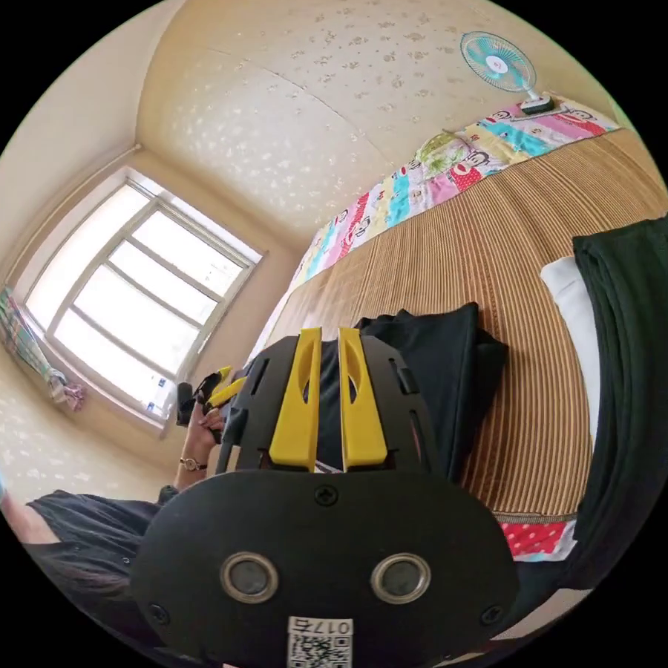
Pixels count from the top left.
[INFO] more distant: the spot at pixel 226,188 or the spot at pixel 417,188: spot at pixel 226,188
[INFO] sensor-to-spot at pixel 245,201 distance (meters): 1.68
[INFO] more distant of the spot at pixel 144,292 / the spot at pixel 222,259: spot at pixel 222,259
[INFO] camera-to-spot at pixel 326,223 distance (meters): 1.70
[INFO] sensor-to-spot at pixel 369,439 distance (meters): 0.06
